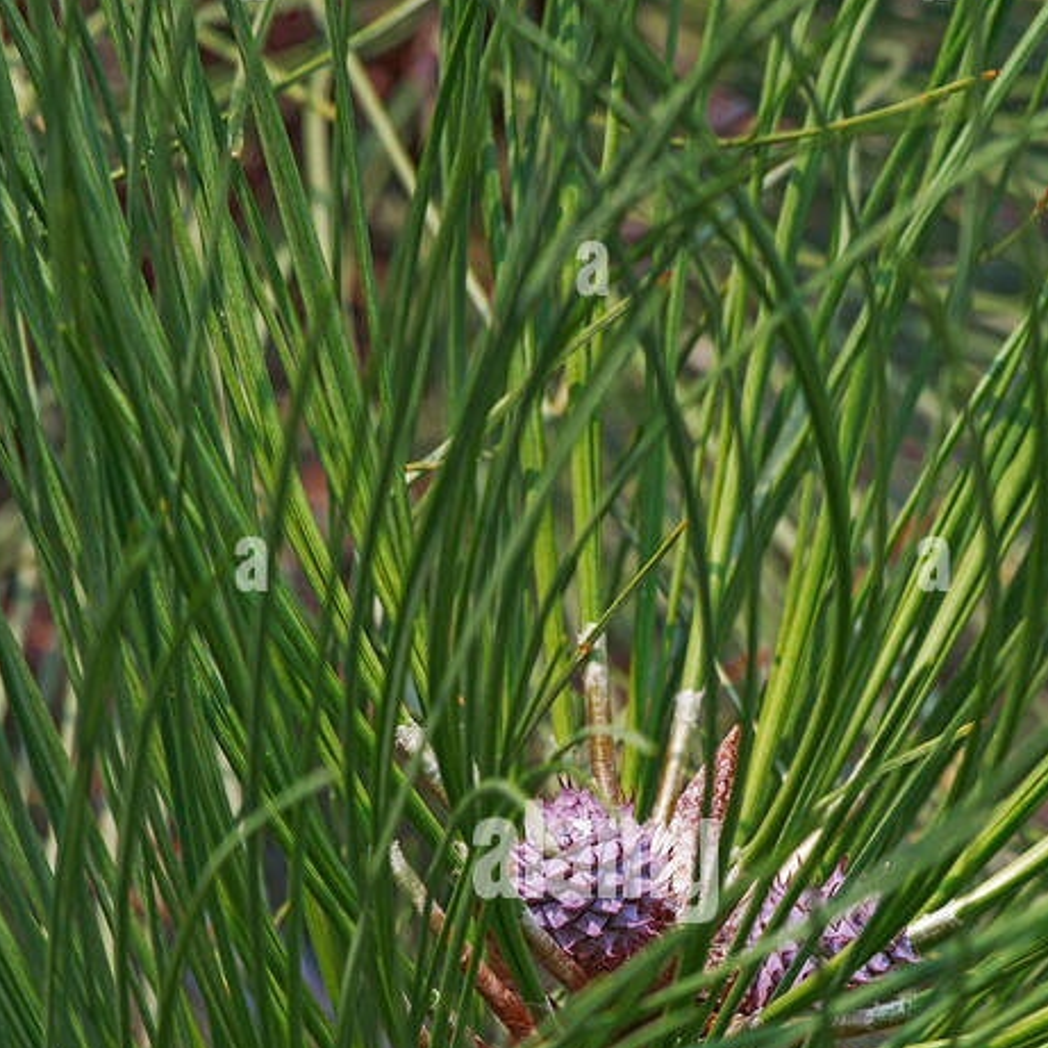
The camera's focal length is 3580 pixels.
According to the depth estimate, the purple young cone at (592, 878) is 41 cm from the camera.
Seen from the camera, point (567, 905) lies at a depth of 41 cm.
